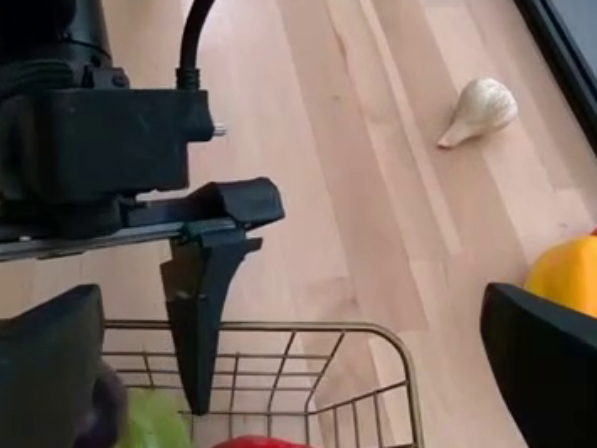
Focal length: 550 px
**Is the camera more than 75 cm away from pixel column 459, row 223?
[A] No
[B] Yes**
A

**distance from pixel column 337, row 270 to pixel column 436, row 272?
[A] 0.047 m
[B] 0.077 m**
B

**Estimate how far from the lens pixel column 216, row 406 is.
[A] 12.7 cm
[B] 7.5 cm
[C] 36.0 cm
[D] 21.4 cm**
C

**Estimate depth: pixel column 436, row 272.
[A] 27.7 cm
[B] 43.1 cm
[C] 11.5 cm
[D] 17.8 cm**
B

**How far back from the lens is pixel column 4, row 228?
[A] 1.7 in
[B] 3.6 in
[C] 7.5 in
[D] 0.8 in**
C

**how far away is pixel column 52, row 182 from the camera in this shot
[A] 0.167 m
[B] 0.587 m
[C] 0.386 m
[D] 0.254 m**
A

